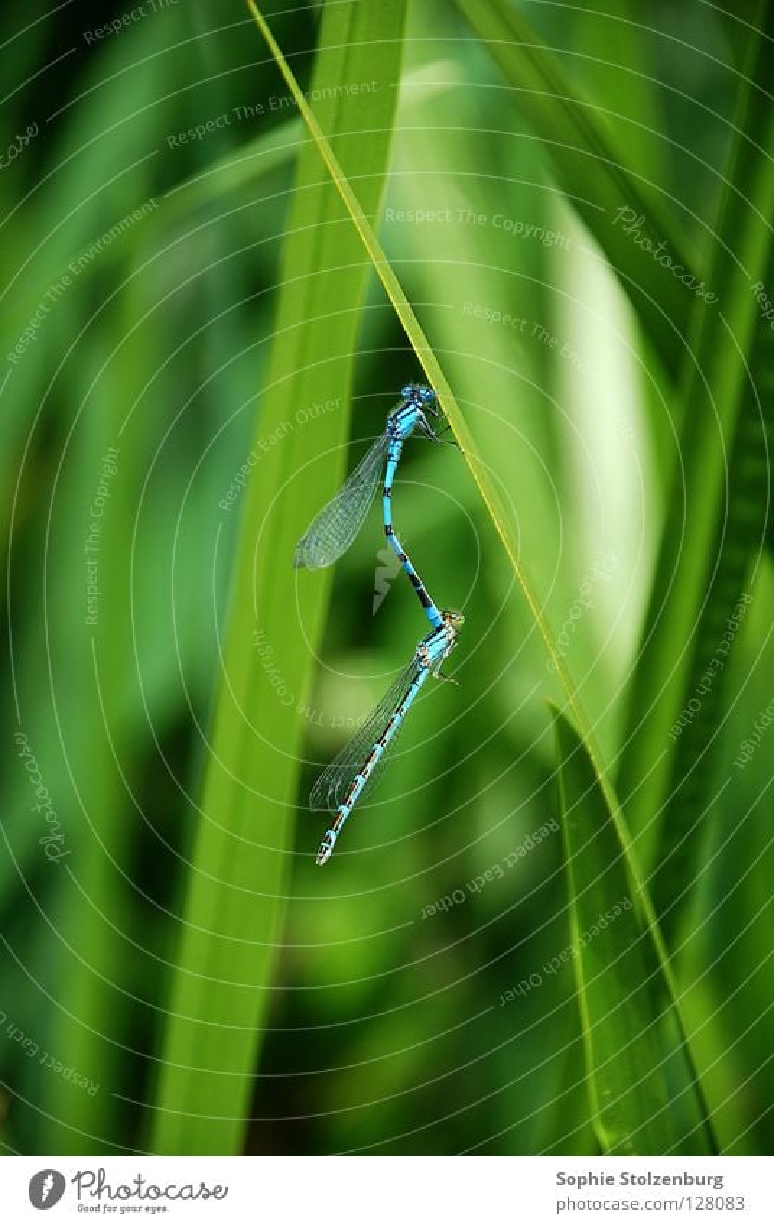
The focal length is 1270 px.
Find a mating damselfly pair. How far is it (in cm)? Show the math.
Position in the image: (428, 652)
Endpoints: (324, 860), (402, 388)
Span in the image = √((402 − 324)² + (860 − 388)²) = 478 px
Actual span ≈ 6.1 cm
Depth = focal length × actual span ÷ span in the image = 1270 × 6.1 ÷ 478 = 16.2 cm
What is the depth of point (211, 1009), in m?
0.15
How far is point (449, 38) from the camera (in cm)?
16.2
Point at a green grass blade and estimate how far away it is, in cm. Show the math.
Position in the image: (624, 982)
Endpoints: (563, 717), (663, 1151)
Span in the image = √((663 − 563)² + (1151 − 717)²) = 445 px
Actual span ≈ 5.0 cm
Depth = focal length × actual span ÷ span in the image = 1270 × 5.0 ÷ 445 = 14.3 cm
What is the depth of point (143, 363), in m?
0.16
